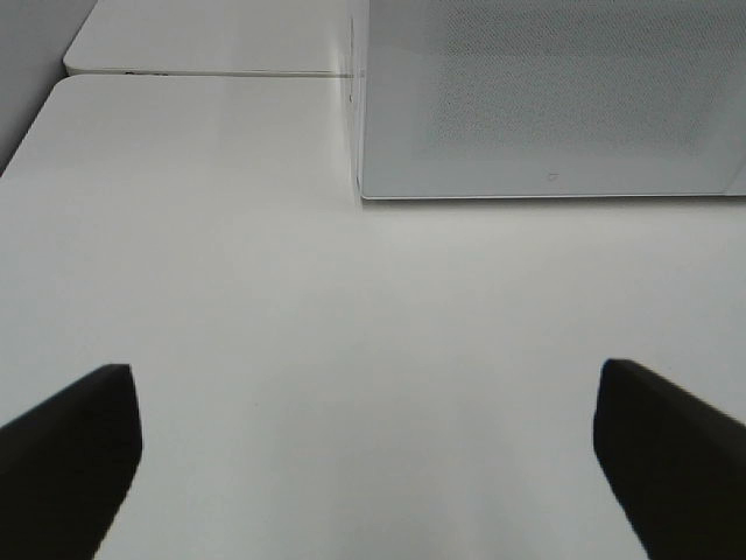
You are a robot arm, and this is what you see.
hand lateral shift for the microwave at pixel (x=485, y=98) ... Right 9.4 cm
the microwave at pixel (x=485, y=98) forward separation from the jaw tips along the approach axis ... 36.0 cm
